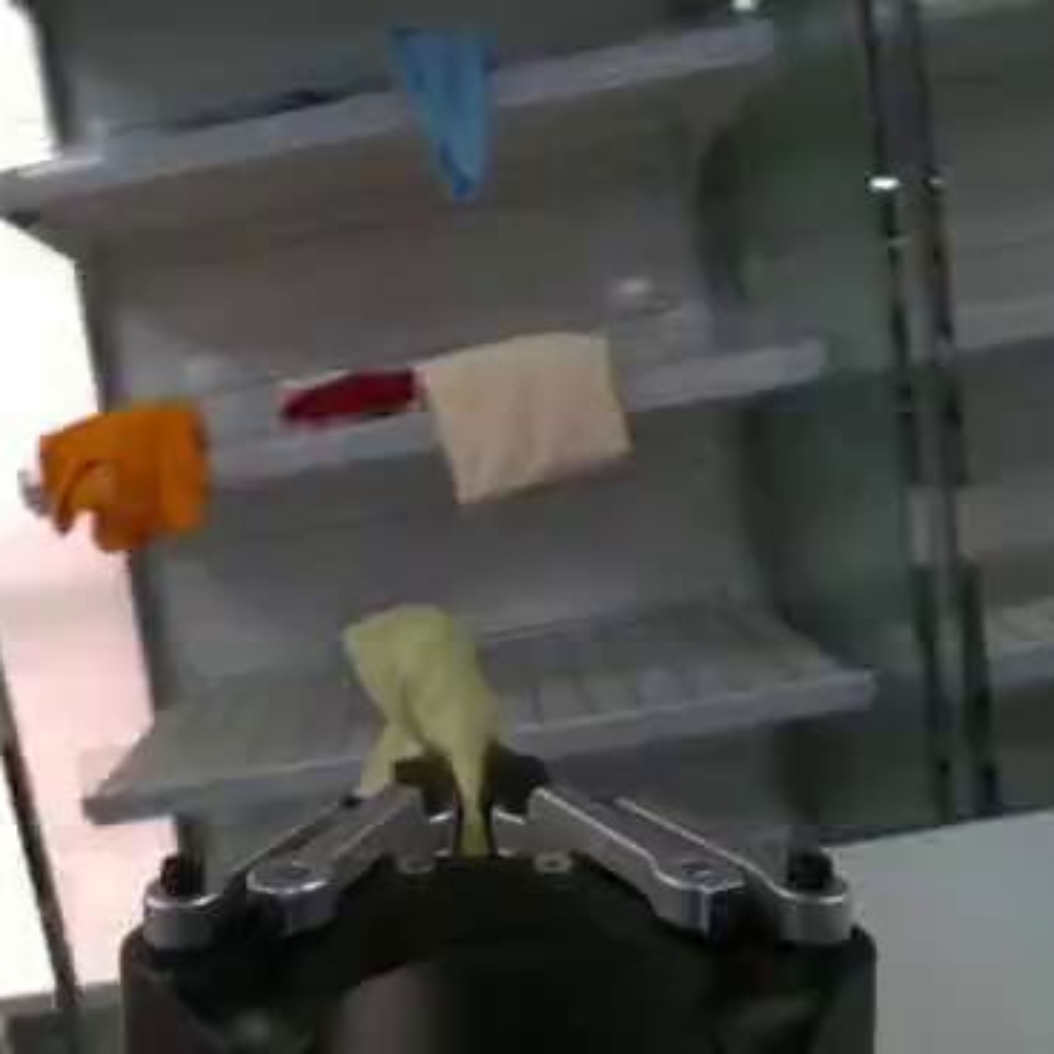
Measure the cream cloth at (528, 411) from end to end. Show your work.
Physical span ≈ 19.1 cm
Opposite edges: (439, 434), (614, 390)
Span in pixels = √((614 − 439)² + (434 − 390)²) = 180 px
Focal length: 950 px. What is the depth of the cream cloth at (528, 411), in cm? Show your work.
Distance from the camera = focal length × physical span / span in pixels = 950 × 19.1 / 180 = 100.8 cm
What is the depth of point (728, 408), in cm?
135.9
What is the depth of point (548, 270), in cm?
138.1
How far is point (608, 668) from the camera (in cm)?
120.3
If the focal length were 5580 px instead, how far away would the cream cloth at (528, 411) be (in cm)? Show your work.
Distance from the camera = focal length × physical span / span in pixels = 5580 × 19.1 / 180 = 592.1 cm
